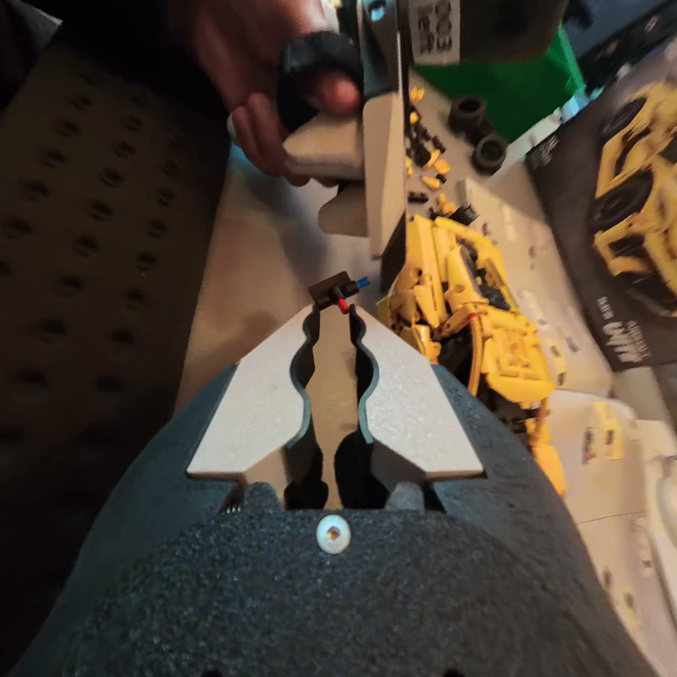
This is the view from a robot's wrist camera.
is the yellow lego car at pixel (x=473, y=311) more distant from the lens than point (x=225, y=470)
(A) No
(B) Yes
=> B
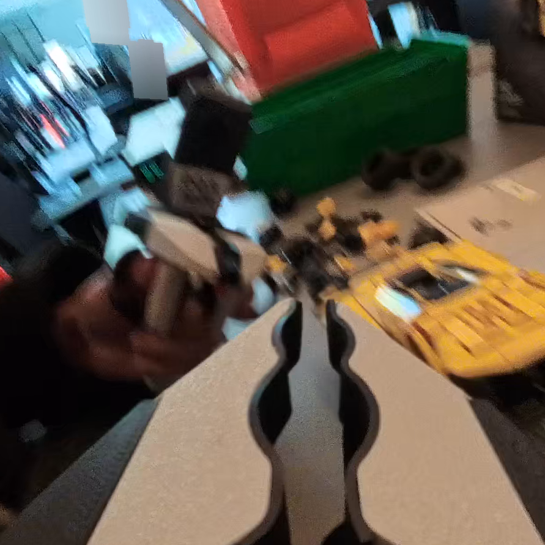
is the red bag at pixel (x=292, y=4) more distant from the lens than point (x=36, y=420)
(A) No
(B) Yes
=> B
